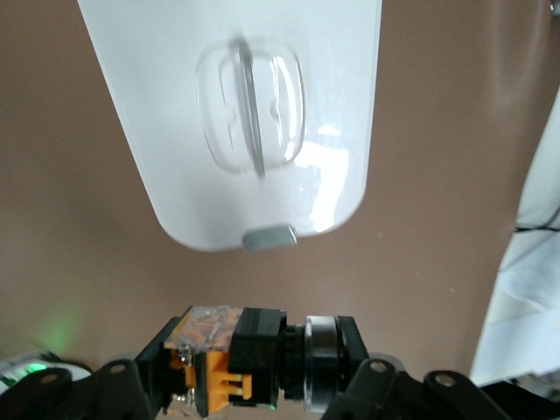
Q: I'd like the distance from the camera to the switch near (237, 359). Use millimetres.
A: Approximately 115 mm
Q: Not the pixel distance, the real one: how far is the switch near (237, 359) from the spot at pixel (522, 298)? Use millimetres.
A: Approximately 977 mm
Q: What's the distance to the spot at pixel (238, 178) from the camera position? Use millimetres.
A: Approximately 347 mm
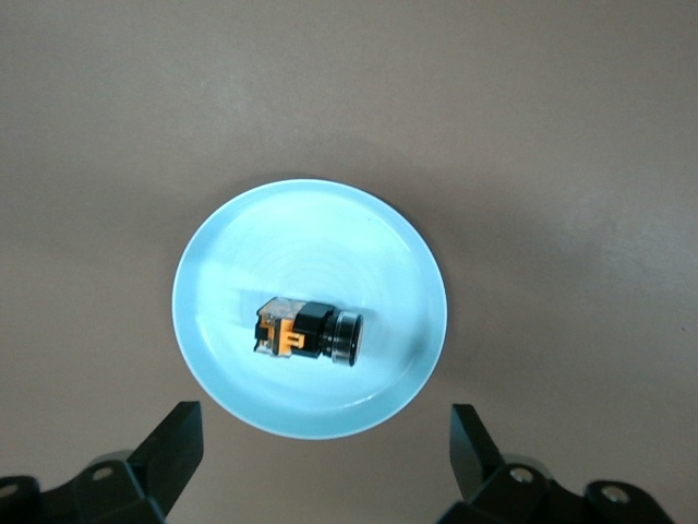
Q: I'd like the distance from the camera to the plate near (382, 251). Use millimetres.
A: Approximately 283 mm
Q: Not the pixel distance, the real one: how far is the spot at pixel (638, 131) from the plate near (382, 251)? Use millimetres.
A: Approximately 180 mm
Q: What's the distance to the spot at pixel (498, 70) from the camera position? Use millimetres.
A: Approximately 262 mm
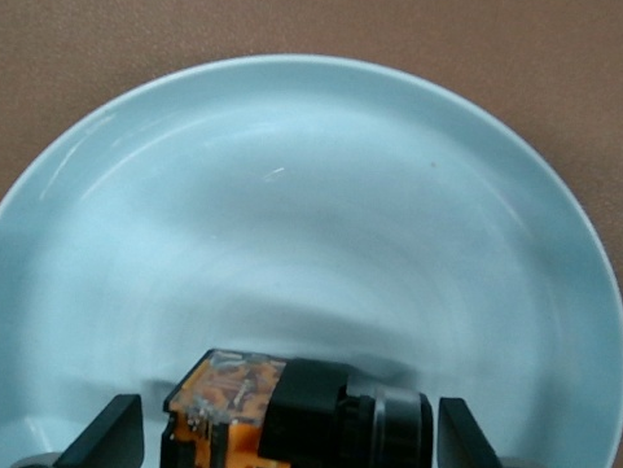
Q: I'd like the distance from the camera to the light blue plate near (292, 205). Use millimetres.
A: Approximately 140 mm
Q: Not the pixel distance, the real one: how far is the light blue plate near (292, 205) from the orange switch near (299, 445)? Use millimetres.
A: Approximately 62 mm
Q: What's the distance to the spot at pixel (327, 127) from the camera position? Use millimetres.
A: Approximately 133 mm
